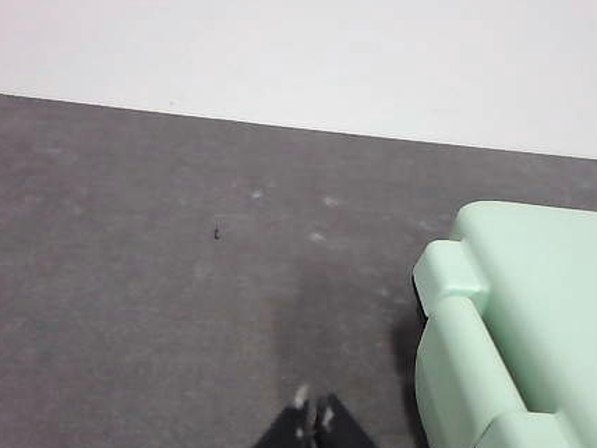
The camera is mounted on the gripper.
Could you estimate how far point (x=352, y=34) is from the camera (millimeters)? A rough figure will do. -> about 684 mm
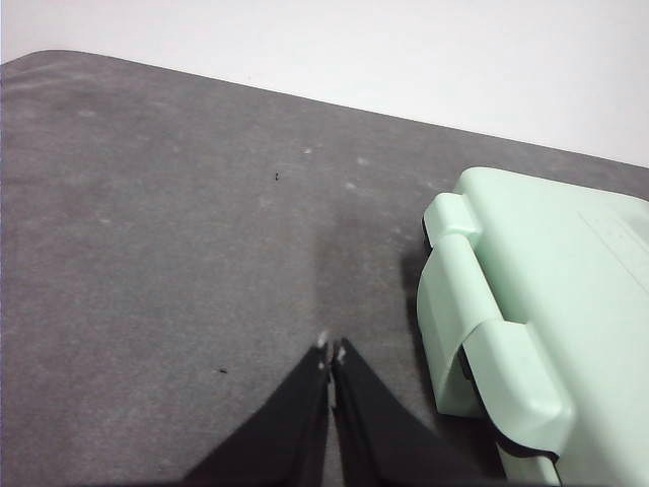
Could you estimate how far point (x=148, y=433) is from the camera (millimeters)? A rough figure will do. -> about 215 mm
